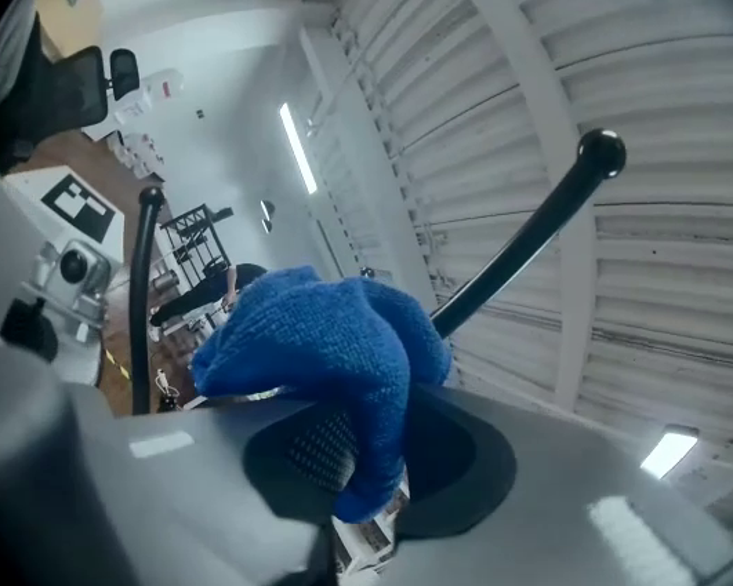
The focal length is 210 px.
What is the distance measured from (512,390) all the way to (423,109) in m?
2.926

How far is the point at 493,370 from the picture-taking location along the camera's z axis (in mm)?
2076

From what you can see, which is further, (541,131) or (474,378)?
(474,378)

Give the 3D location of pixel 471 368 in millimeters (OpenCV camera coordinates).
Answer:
(1336, 1004, 2434)

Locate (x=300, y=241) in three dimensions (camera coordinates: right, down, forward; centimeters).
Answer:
(-172.7, -130.2, 521.5)

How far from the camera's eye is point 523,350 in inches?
62.05

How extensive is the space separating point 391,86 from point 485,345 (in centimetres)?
270.2

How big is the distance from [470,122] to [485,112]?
13.1cm

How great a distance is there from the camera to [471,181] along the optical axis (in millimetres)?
1280

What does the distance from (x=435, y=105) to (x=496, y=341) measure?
2166mm

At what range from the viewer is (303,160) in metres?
2.146

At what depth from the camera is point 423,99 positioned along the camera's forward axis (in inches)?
46.66

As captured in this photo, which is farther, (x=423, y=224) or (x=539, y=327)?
(x=423, y=224)

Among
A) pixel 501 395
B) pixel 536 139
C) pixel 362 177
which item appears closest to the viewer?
pixel 536 139

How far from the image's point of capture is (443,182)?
1.492m

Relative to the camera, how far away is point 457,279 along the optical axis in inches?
75.50

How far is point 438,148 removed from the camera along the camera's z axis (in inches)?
53.13
